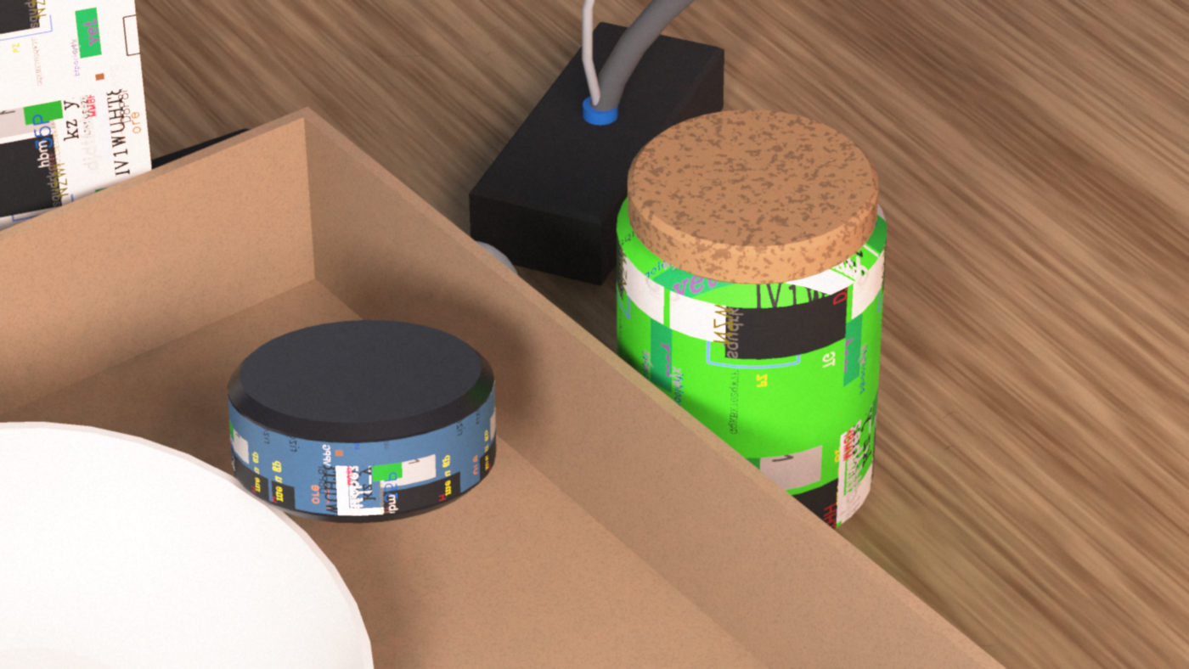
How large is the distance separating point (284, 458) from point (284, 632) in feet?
0.19

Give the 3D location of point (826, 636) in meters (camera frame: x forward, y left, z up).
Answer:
(1.072, -0.072, -0.094)

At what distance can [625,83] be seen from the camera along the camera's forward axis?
130.3 centimetres

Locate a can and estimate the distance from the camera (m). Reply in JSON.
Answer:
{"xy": [362, 421], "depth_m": 1.064}

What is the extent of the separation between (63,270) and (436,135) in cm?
20.8

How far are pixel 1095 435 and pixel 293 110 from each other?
1.182ft

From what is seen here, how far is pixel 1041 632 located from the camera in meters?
1.13

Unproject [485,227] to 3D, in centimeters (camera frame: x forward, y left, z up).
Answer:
(128.1, 4.1, 4.0)

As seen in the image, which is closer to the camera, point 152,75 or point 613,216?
point 613,216

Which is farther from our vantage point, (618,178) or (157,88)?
(157,88)

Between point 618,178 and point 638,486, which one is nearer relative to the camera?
point 638,486

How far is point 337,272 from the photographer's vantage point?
126.1 cm

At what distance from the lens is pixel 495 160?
1291 mm

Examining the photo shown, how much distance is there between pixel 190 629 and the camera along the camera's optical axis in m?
1.10

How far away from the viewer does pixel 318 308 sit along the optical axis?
1.26 meters

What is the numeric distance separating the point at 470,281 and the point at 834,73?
27.0 centimetres

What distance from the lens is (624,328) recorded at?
1.13m

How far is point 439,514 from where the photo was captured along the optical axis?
117.1cm
